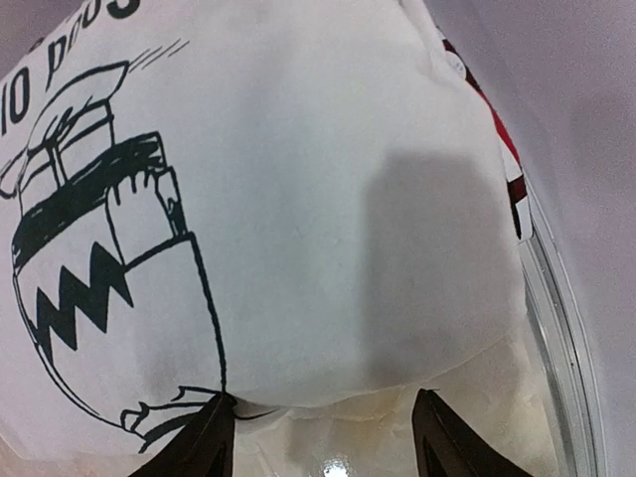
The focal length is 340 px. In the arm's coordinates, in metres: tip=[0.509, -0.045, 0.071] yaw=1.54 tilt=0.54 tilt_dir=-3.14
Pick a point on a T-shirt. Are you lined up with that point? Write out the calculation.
T-shirt: pixel (299, 199)
Going straight down, the gripper lands at: (323, 404)
Error right in the picture ~ -0.005 m
Error up in the picture ~ 0.062 m
Picture right, in the arm's axes = (cos(yaw), sin(yaw)) = (cos(1.54), sin(1.54)) = (0.031, 1.000)
Picture up, in the arm's axes = (-sin(yaw), cos(yaw)) = (-1.000, 0.031)
Move = error right * picture right + error up * picture up = -0.005 * (0.031, 1.000) + 0.062 * (-1.000, 0.031) = (-0.062, -0.003) m
Goal = tip + move = (0.509, -0.045) + (-0.062, -0.003) = (0.447, -0.048) m
Distance to move = sqrt((-0.062)**2 + (-0.003)**2) = 0.062 m
Lined up (within 0.02 m)? 0.062 >= 0.02, so no
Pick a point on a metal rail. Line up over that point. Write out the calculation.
Metal rail: pixel (568, 339)
Going straight down, the gripper lands at: (323, 404)
Error right in the picture ~ 0.153 m
Error up in the picture ~ -0.008 m, ignoring height (the point only appears above the landing spot because of the viewpoint)
Picture right, in the arm's axes = (cos(yaw), sin(yaw)) = (cos(1.54), sin(1.54)) = (0.031, 1.000)
Picture up, in the arm's axes = (-sin(yaw), cos(yaw)) = (-1.000, 0.031)
Move = error right * picture right + error up * picture up = 0.153 * (0.031, 1.000) + (-0.008) * (-1.000, 0.031) = (0.013, 0.153) m
Goal = tip + move = (0.509, -0.045) + (0.013, 0.153) = (0.522, 0.108) m
Distance to move = sqrt(0.013**2 + 0.153**2) = 0.154 m
Already lined up (within 0.02 m)? 0.154 >= 0.02, so no
